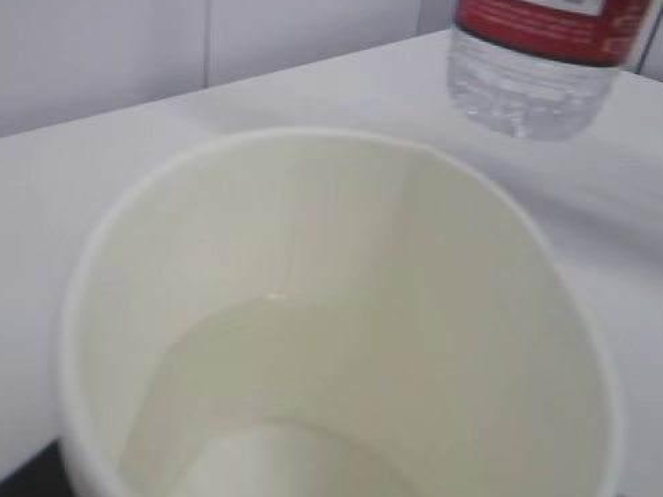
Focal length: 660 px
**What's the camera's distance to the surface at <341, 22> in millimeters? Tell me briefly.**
About 571 millimeters from the camera.

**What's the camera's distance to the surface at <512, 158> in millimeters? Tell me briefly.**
About 424 millimeters from the camera.

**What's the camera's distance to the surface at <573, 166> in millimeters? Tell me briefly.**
About 430 millimeters from the camera.

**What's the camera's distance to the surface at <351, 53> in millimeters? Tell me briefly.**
About 602 millimeters from the camera.

